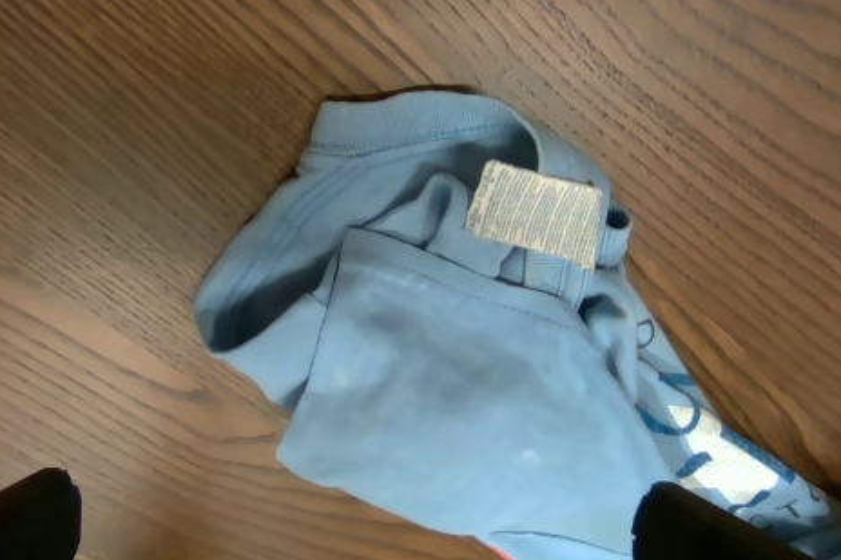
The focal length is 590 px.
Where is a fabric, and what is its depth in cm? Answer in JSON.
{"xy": [470, 363], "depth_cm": 22.1}
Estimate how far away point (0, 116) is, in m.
0.205
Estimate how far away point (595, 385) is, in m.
0.225
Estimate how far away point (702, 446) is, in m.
0.257
